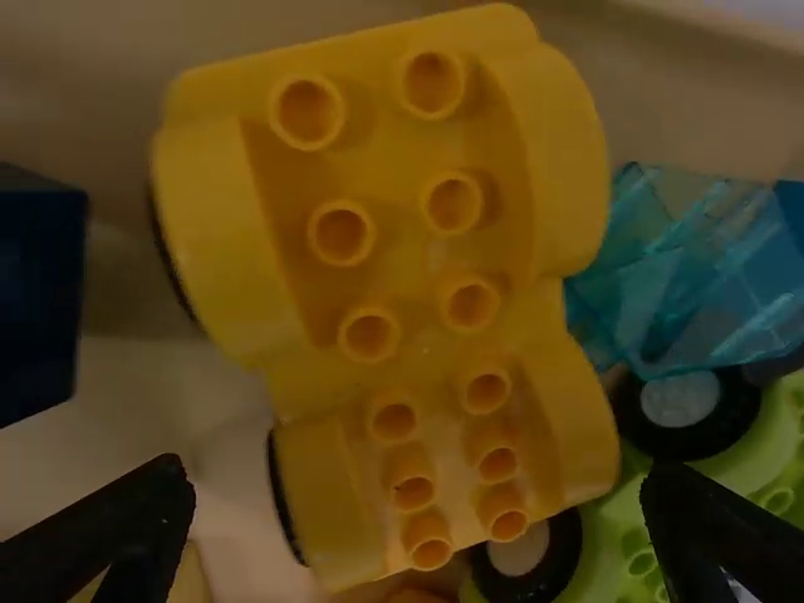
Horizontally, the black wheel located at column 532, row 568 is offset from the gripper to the right.
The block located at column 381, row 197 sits 0.070m from the camera.
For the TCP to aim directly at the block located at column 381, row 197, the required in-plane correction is 0.005m left and 0.056m up.
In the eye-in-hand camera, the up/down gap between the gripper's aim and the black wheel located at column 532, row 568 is 0.027m down.
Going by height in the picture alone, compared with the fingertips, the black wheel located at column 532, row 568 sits lower.
